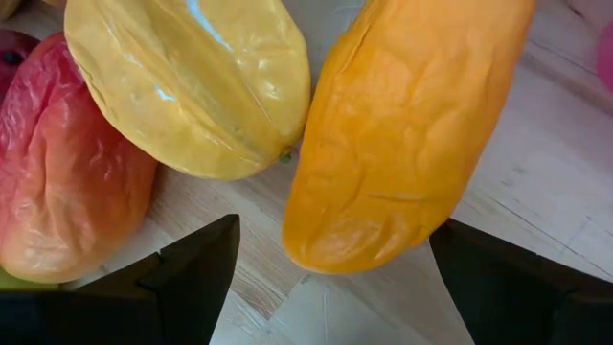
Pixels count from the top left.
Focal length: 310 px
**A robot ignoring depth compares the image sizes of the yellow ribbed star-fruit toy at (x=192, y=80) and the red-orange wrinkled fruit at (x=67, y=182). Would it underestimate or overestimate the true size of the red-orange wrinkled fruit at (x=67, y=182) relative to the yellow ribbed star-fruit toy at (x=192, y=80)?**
underestimate

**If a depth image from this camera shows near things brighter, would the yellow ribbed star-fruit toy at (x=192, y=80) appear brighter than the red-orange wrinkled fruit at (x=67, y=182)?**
yes

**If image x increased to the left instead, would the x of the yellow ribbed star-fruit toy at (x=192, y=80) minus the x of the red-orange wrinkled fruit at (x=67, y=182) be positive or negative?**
negative

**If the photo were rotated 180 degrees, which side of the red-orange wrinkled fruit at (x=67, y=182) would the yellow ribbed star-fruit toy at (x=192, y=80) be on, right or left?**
left

